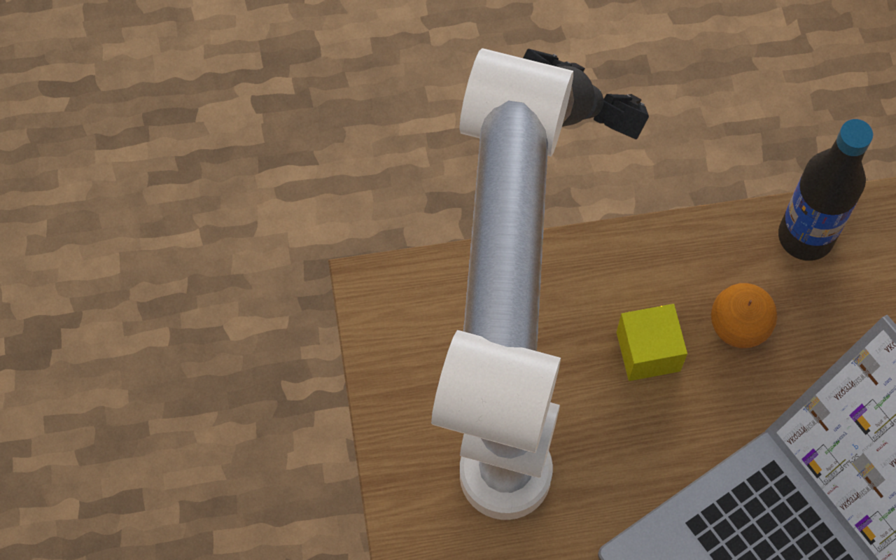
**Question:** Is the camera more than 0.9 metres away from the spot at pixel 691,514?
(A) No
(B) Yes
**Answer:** (B)

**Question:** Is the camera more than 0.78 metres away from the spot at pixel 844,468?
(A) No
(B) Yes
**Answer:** (B)

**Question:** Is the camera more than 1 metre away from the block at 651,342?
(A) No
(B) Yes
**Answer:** (B)

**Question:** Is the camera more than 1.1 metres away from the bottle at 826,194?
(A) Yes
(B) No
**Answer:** (A)

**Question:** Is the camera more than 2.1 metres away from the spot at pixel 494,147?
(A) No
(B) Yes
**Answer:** (A)

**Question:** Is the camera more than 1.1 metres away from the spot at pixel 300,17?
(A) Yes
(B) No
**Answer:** (A)

